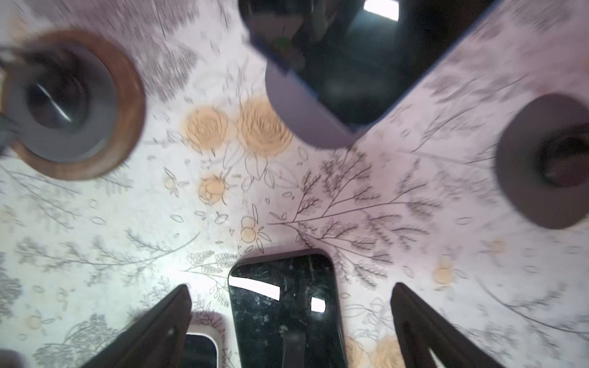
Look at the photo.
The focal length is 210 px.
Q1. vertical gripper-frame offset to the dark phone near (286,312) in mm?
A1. down: 49 mm

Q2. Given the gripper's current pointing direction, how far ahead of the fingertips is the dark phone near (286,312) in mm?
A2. 24 mm

